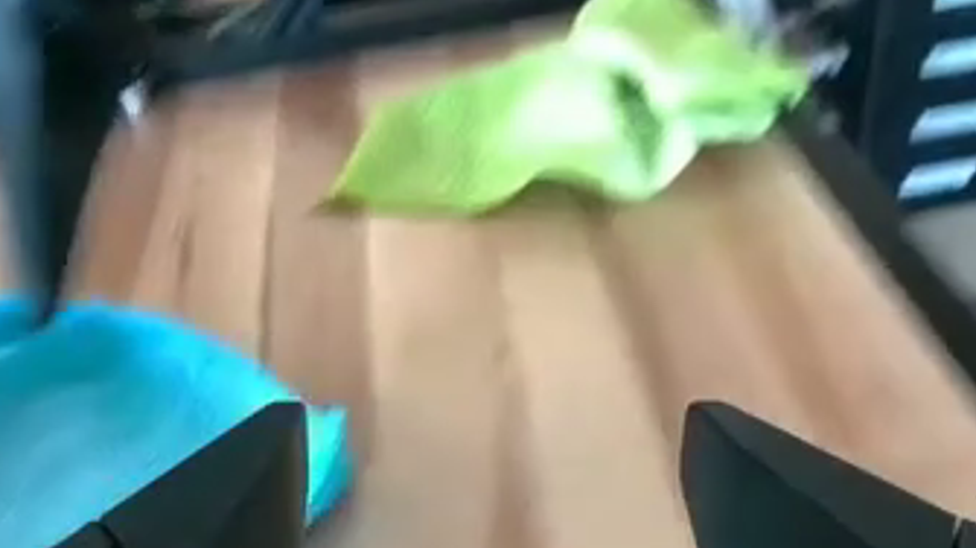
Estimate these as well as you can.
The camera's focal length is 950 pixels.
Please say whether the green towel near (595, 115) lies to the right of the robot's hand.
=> Yes.
